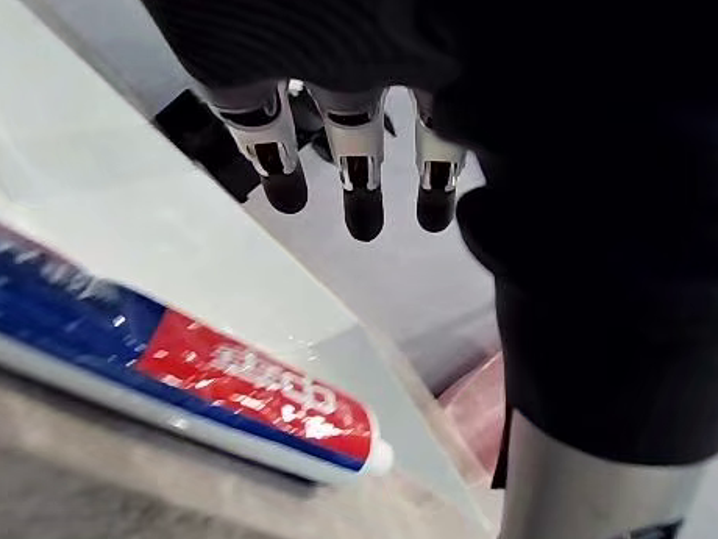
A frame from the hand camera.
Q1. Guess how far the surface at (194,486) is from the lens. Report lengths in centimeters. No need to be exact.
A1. 12 cm

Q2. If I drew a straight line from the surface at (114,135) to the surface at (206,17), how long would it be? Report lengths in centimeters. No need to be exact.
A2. 38 cm

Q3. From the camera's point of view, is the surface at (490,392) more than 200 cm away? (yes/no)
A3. no

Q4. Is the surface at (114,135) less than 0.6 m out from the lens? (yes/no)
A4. yes

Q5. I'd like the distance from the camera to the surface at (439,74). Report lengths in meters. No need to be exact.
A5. 0.06 m

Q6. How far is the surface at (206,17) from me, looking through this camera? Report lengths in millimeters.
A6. 70 mm

